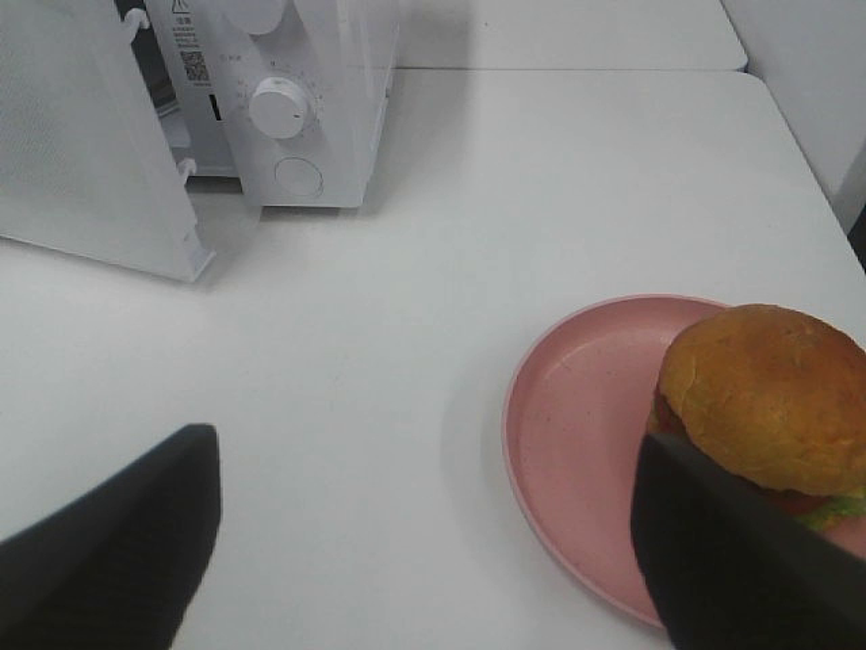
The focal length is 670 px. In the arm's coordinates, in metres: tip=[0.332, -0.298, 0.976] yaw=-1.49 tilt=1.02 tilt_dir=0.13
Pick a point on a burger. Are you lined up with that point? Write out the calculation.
Burger: pixel (766, 394)
Where the gripper would land if lowered vertically: below the picture
Gap right in the picture ~ 0.131 m
Gap up in the picture ~ 0.091 m
Picture right, in the arm's axes = (cos(yaw), sin(yaw)) = (cos(-1.49), sin(-1.49)) = (0.081, -0.997)
Picture up, in the arm's axes = (-sin(yaw), cos(yaw)) = (0.997, 0.081)
Move = gap right * picture right + gap up * picture up = 0.131 * (0.081, -0.997) + 0.091 * (0.997, 0.081) = (0.101, -0.123) m
New position = tip + move = (0.332, -0.298) + (0.101, -0.123) = (0.433, -0.421) m
Length of the move = sqrt(0.101**2 + (-0.123)**2) = 0.159 m
Lined up (within 0.02 m)? 0.159 >= 0.02, so no
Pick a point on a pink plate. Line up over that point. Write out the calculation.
Pink plate: pixel (581, 405)
Where the gripper would land if lowered vertically: below the picture
Gap right in the picture ~ 0.076 m
Gap up in the picture ~ 0.145 m
Picture right, in the arm's axes = (cos(yaw), sin(yaw)) = (cos(-1.49), sin(-1.49)) = (0.081, -0.997)
Picture up, in the arm's axes = (-sin(yaw), cos(yaw)) = (0.997, 0.081)
Move = gap right * picture right + gap up * picture up = 0.076 * (0.081, -0.997) + 0.145 * (0.997, 0.081) = (0.151, -0.064) m
New position = tip + move = (0.332, -0.298) + (0.151, -0.064) = (0.483, -0.362) m
Length of the move = sqrt(0.151**2 + (-0.064)**2) = 0.164 m
Lined up to begin with (within 0.02 m)? 0.164 >= 0.02, so no
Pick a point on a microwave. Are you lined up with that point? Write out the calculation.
Microwave: pixel (292, 96)
Where the gripper would land if lowered vertically: below the picture
Gap right in the picture ~ -0.097 m
Gap up in the picture ~ 0.328 m
Picture right, in the arm's axes = (cos(yaw), sin(yaw)) = (cos(-1.49), sin(-1.49)) = (0.081, -0.997)
Picture up, in the arm's axes = (-sin(yaw), cos(yaw)) = (0.997, 0.081)
Move = gap right * picture right + gap up * picture up = -0.097 * (0.081, -0.997) + 0.328 * (0.997, 0.081) = (0.319, 0.123) m
New position = tip + move = (0.332, -0.298) + (0.319, 0.123) = (0.651, -0.175) m
Length of the move = sqrt(0.319**2 + 0.123**2) = 0.342 m
Lined up (within 0.02 m)? 0.342 >= 0.02, so no
